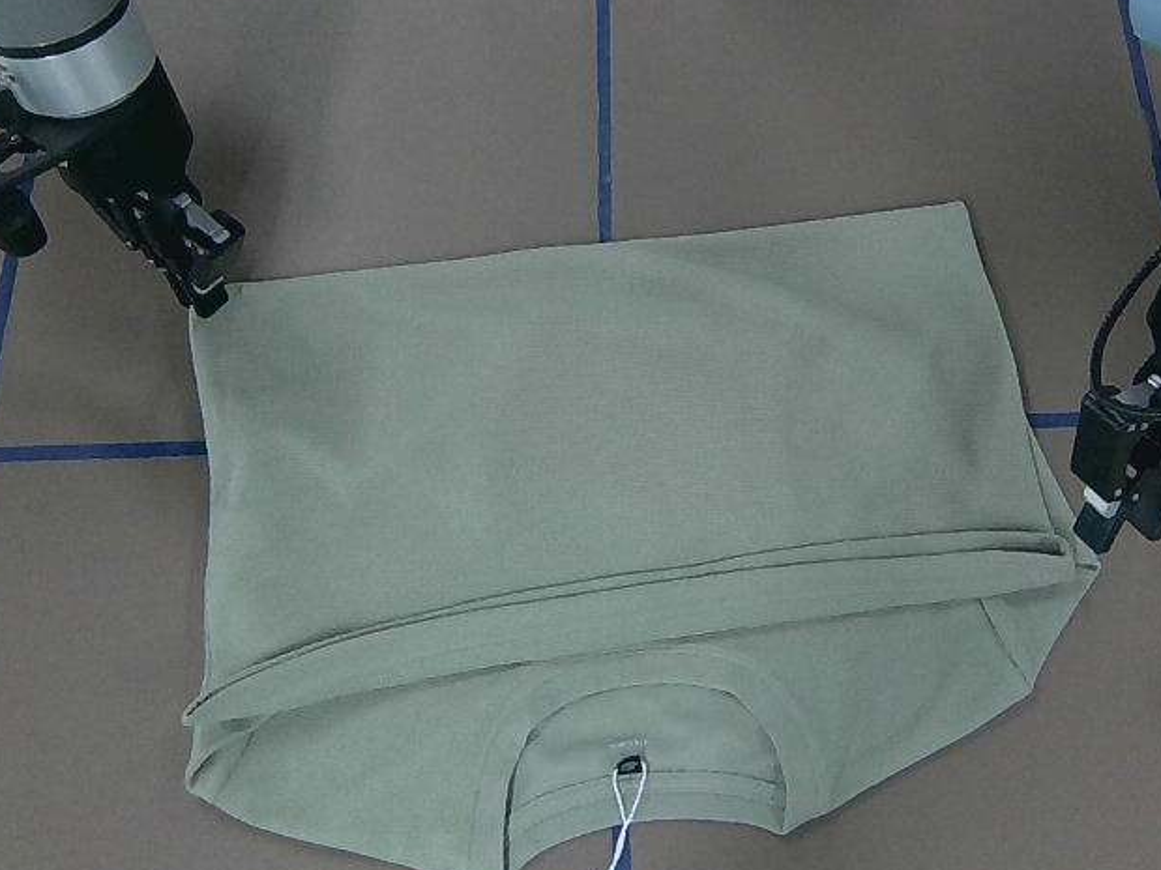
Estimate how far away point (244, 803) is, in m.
0.725
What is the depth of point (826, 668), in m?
0.775
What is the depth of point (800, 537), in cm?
80.1
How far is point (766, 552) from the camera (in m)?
0.796
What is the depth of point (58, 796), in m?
0.731
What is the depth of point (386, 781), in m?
0.733
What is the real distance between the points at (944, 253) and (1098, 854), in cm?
37.5
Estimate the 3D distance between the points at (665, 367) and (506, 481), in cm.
12.5
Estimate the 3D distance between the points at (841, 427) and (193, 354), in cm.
41.7
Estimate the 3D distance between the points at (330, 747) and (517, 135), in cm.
41.9
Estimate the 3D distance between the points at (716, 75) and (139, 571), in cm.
51.0
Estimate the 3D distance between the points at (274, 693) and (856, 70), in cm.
57.4
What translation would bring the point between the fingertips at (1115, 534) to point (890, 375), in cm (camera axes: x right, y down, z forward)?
-10.6, -7.8, 11.5
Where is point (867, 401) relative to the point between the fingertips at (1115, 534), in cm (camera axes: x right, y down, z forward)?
-12.1, -6.1, 11.2
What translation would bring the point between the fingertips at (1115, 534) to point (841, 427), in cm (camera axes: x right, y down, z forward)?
-13.8, -4.5, 11.2
